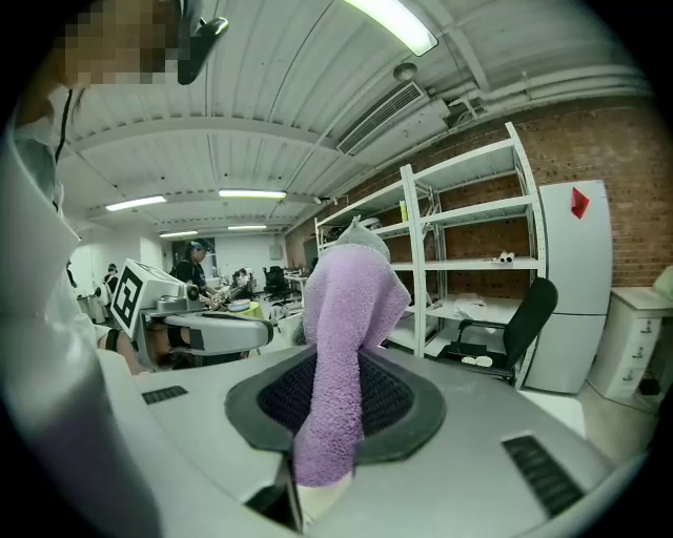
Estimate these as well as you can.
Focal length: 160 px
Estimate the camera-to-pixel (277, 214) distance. About 16.4ft
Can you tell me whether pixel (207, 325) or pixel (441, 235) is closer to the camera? Pixel (207, 325)
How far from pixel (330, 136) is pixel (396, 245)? About 6.1ft
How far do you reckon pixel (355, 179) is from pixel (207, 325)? About 10.1ft
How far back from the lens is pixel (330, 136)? About 6.1ft
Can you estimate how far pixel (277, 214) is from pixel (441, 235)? About 16.0ft
